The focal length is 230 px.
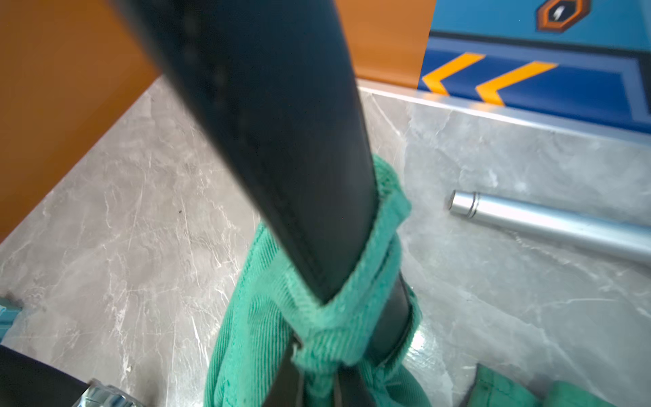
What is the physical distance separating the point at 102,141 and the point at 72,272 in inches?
10.72

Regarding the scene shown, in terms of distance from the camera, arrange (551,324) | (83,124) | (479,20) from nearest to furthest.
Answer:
1. (551,324)
2. (479,20)
3. (83,124)

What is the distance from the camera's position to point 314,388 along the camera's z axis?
0.204 feet

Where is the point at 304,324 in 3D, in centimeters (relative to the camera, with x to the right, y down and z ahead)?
(-0.4, 3.4, 6.5)

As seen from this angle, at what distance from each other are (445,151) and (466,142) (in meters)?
0.032

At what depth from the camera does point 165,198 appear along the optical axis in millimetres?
393

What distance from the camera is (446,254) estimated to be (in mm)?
273

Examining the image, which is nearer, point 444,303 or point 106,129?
point 444,303

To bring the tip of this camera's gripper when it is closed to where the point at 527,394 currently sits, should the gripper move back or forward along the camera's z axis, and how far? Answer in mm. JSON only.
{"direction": "forward", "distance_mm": 101}

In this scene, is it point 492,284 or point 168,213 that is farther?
point 168,213

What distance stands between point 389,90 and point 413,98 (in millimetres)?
45

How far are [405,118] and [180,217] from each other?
394 millimetres

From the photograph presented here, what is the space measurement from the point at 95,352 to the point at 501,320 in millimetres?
498

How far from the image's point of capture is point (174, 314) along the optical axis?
1.001 feet

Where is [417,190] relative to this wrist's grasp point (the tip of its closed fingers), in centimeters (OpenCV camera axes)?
(13.6, -6.2, 21.9)

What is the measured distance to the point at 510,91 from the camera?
34.7 cm

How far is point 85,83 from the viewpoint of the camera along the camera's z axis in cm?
48.7

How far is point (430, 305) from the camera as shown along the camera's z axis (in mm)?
254

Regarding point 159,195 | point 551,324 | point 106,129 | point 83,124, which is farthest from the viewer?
point 106,129

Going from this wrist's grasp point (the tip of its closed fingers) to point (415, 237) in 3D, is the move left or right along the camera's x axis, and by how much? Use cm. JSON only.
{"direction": "right", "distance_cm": 12.2}

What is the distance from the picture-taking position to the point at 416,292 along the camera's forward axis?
26.2 cm

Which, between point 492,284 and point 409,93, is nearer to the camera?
point 492,284

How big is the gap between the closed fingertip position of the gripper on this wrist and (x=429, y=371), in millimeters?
207

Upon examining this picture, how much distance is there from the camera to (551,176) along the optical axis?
288mm

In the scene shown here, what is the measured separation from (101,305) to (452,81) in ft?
2.060

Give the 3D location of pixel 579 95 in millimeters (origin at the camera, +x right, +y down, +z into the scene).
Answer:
(358, -130, 312)

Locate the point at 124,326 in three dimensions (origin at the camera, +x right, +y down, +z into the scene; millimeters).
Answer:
(-264, 163, 311)
